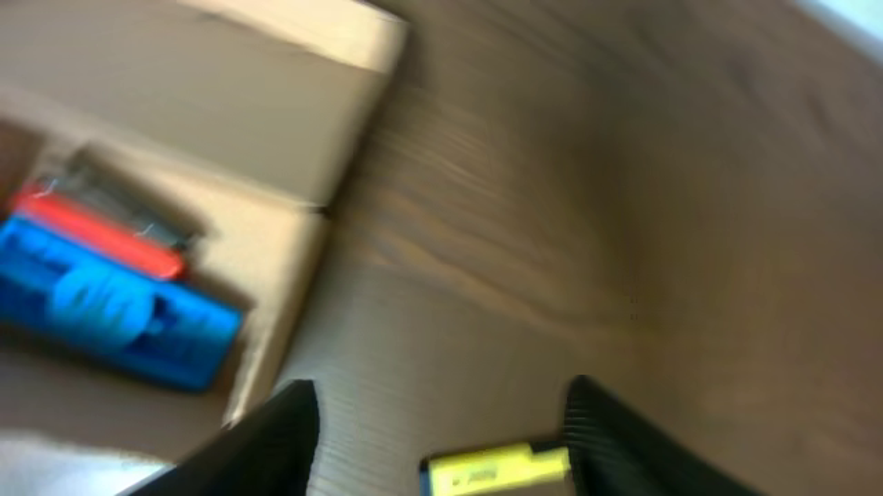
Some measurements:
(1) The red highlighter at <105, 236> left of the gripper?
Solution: yes
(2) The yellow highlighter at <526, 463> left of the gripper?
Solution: no
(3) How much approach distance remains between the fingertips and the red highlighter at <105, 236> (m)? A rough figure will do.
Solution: 0.17 m
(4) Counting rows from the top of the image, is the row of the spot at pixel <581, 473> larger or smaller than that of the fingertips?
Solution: larger
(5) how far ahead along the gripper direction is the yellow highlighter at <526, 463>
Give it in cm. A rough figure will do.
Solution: 17 cm
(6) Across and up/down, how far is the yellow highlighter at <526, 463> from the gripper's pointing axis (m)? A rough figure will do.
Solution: right by 0.07 m and down by 0.22 m
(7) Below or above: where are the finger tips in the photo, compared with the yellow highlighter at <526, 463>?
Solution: above
